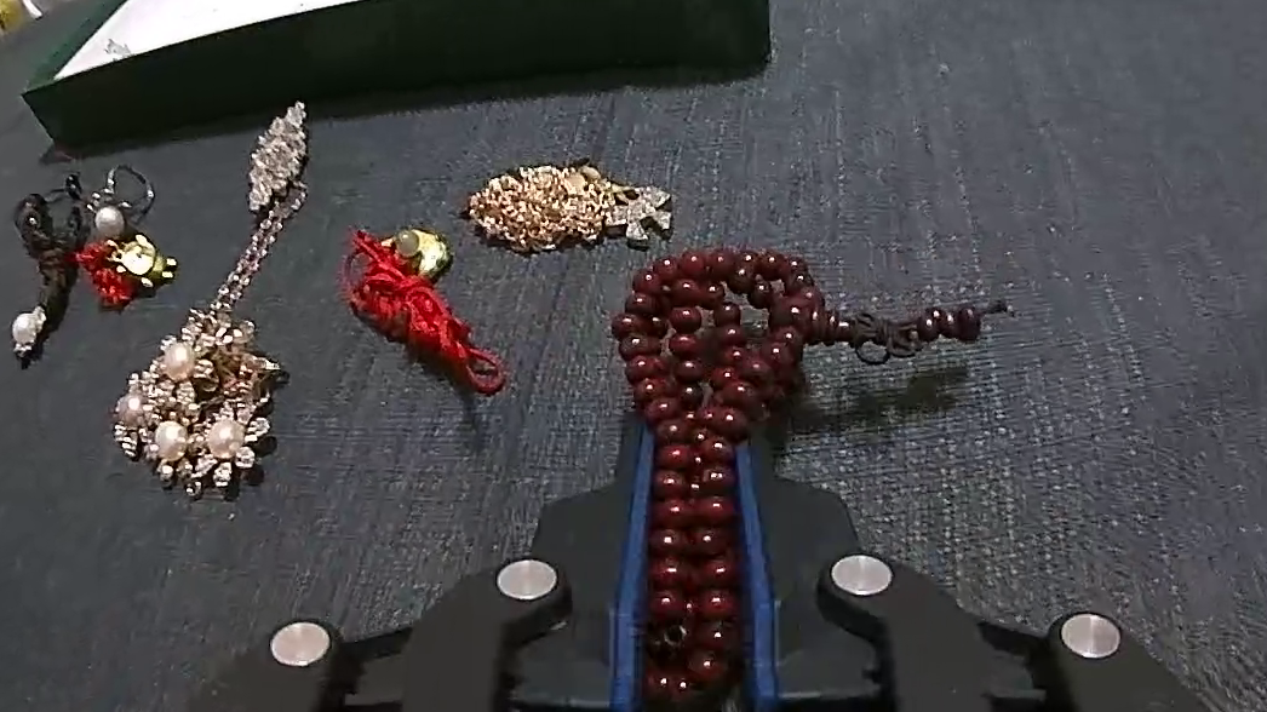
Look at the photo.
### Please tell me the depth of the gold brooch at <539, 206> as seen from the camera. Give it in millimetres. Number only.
178

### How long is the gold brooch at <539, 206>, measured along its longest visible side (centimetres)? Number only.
5

